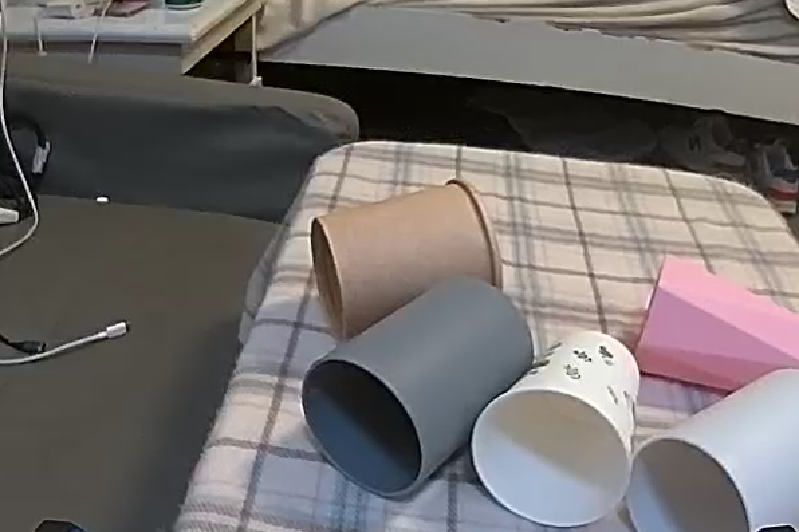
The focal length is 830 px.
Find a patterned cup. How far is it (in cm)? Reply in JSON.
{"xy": [559, 429], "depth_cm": 34.8}
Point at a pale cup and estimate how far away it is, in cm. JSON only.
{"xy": [740, 473], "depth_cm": 30.4}
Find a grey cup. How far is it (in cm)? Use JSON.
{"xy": [416, 386], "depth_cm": 34.7}
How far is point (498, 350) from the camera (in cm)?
38.2
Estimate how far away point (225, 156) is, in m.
0.988
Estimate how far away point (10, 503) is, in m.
0.596
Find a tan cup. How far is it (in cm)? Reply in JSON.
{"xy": [402, 255], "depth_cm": 43.2}
